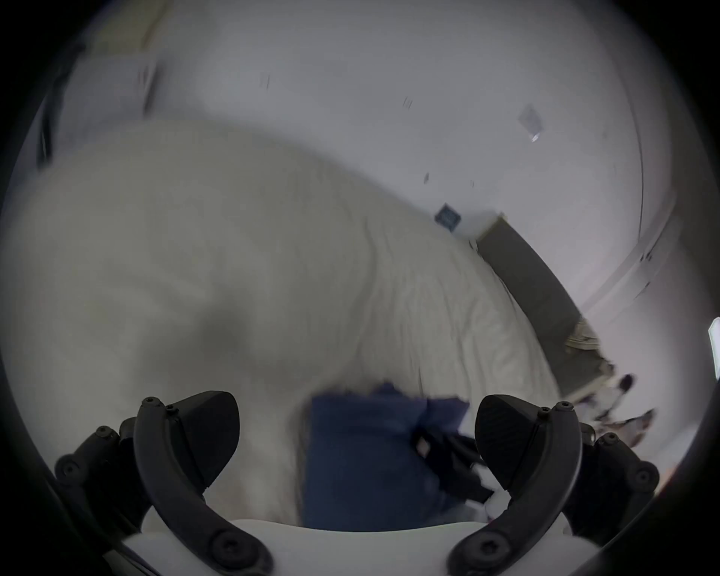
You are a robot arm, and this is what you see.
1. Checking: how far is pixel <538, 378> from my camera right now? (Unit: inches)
~24.0 inches
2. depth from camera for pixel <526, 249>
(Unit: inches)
~37.8 inches
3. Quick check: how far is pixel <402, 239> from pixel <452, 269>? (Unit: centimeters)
~23.5 centimeters
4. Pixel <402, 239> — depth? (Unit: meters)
~0.609 meters
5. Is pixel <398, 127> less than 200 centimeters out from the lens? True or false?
true
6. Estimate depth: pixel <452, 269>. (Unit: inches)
~27.7 inches
